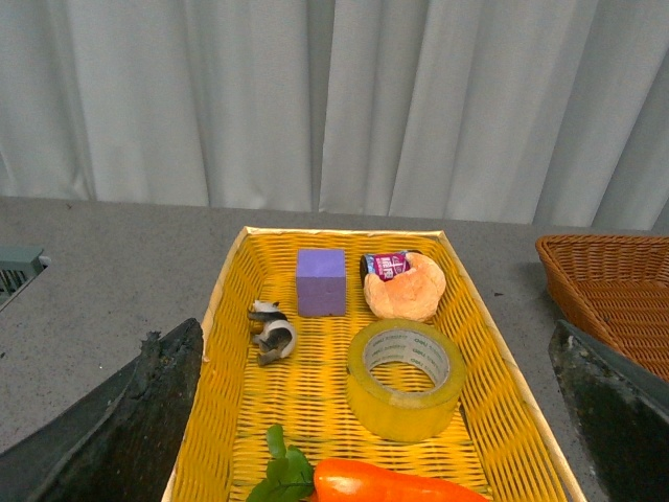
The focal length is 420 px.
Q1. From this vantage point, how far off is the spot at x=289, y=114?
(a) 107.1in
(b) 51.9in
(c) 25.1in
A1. (c) 25.1in

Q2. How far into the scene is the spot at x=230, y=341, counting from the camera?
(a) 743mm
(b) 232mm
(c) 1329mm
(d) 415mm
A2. (d) 415mm

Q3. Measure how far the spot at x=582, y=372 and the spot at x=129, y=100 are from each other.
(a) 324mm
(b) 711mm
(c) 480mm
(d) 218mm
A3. (b) 711mm

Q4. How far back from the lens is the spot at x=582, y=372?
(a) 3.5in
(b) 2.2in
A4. (a) 3.5in

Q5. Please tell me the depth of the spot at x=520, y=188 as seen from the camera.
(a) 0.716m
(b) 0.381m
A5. (a) 0.716m

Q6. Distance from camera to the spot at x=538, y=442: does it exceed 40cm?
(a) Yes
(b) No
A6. (b) No

